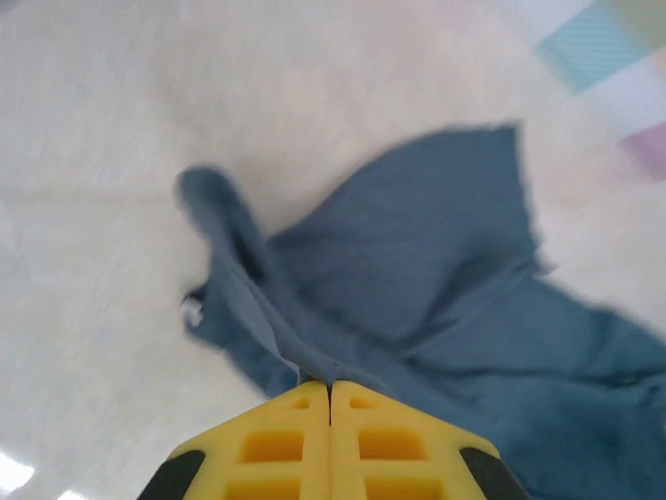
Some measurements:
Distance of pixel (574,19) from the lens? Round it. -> 46 centimetres.
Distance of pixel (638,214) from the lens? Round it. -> 53 centimetres.
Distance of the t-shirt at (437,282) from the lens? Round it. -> 40 centimetres.
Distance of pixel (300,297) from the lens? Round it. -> 34 centimetres.
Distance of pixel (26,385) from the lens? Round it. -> 28 centimetres.
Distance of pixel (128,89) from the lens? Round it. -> 33 centimetres.
